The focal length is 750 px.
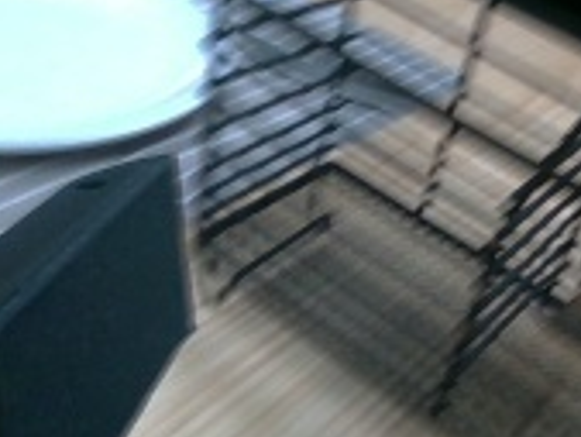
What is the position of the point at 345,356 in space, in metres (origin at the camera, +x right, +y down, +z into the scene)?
(0.021, 0.050, 0.279)

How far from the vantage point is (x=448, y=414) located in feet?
0.860

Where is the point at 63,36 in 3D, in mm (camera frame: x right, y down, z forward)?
(-118, -98, 424)

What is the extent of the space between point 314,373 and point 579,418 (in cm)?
9.9

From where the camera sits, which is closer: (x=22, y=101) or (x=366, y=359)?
(x=366, y=359)

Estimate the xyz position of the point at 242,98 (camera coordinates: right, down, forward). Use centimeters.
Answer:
(-2.4, -6.5, 40.9)

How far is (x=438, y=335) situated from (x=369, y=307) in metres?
0.029

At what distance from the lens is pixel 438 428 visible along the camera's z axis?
0.845 feet

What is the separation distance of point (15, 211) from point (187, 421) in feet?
0.392

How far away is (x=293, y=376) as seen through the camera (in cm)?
27.0

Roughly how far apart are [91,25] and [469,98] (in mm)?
221

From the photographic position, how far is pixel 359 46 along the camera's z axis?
48.0 cm

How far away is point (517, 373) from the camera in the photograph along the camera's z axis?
0.280 m

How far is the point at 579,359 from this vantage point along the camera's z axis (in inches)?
11.33

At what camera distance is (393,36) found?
19.74 inches

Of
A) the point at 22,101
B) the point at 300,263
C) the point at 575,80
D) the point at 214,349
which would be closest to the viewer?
the point at 214,349

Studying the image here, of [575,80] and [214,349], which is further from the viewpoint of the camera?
[575,80]

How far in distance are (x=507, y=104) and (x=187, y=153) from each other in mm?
204

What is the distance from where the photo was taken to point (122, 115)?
36.4 centimetres

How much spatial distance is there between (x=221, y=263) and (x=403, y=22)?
0.946 ft

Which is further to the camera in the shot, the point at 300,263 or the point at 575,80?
the point at 575,80

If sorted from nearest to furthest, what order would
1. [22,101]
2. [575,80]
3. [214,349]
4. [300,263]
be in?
[214,349], [300,263], [22,101], [575,80]

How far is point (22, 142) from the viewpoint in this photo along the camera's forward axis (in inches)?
13.00
